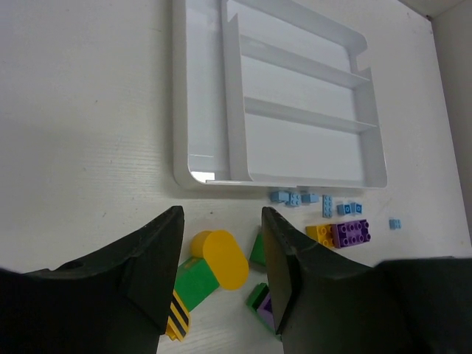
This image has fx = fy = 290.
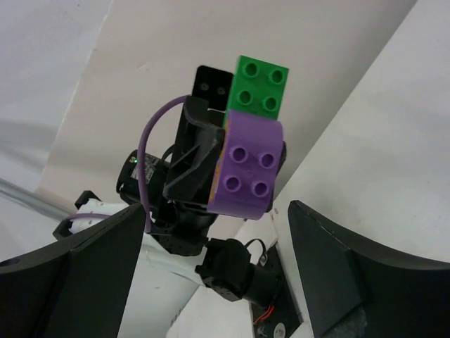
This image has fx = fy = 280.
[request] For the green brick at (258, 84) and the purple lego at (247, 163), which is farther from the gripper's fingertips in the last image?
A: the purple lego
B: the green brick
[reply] B
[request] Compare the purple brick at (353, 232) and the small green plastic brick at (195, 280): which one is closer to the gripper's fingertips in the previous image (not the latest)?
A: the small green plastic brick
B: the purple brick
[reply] A
